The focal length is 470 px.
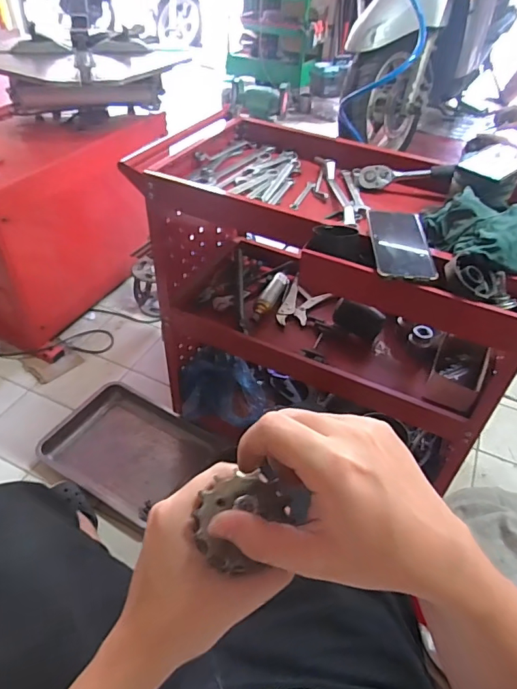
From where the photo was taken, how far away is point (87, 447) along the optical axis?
3.859ft

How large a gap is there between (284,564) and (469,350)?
805 millimetres

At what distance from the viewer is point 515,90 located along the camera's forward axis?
6.450 feet

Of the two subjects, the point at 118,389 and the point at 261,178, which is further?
the point at 118,389

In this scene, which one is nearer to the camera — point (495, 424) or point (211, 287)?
point (211, 287)

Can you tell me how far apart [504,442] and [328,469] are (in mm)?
1201

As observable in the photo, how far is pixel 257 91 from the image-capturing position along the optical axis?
2.596 m

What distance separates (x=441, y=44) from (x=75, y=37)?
102.2 cm

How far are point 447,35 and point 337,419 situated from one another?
1511mm

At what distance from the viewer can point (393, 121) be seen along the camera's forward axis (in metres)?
1.488

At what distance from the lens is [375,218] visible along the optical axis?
687 millimetres

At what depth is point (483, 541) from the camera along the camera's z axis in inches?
40.92

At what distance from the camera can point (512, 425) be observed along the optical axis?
1.254 meters

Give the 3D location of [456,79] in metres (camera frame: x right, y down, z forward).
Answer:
(0.632, -0.846, 1.497)

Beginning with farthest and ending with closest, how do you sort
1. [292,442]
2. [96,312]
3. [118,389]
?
[96,312], [118,389], [292,442]

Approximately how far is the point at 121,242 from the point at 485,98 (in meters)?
1.819

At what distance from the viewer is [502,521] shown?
101.9cm

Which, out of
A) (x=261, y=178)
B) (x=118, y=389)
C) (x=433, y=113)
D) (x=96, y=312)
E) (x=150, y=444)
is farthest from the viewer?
(x=433, y=113)

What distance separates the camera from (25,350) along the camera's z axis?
1.418 m

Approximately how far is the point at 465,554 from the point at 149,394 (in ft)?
3.669

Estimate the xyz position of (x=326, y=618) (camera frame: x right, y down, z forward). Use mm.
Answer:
(64, 261, 447)

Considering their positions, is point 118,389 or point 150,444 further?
point 118,389

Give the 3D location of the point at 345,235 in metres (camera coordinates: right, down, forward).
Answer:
(0.121, -0.151, 0.650)
